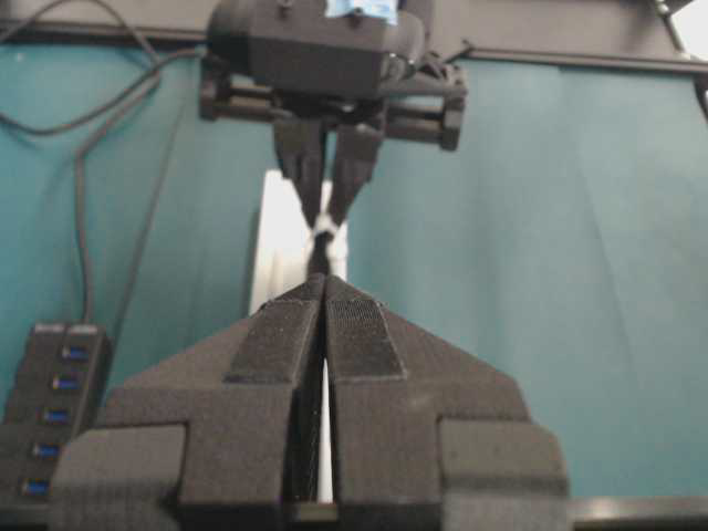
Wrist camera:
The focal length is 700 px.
Q: The spot at pixel column 75, row 115 is how far from the camera?
A: roughly 56.9 cm
Q: Tell me how far into the scene the spot at pixel column 201, row 181 sits, measured from the camera.
A: roughly 52.5 cm
Q: Give the 3D distance separating the spot at pixel column 42, row 374 and the spot at pixel column 201, row 181.
A: roughly 18.7 cm
